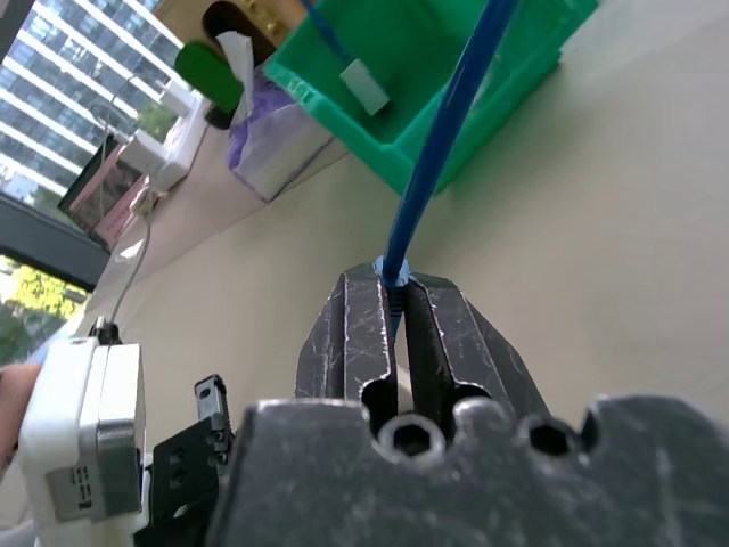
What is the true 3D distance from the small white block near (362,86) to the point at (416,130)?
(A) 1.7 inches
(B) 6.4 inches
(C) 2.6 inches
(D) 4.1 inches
D
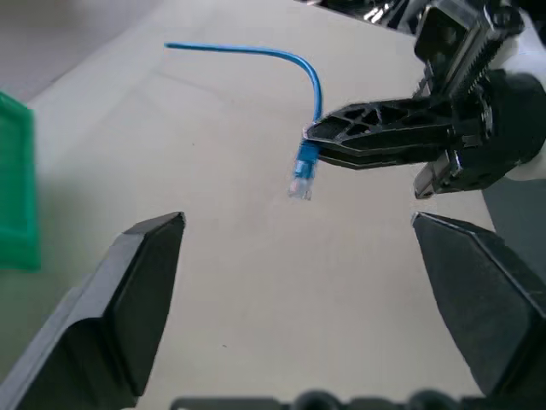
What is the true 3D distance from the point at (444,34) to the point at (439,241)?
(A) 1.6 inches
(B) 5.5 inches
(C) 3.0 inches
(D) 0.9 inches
B
